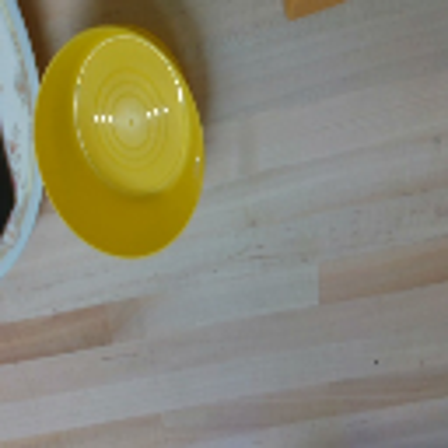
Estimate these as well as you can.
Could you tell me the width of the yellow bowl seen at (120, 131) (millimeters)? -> Approximately 112mm.
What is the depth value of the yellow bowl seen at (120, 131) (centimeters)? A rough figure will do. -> Looks like 32cm.
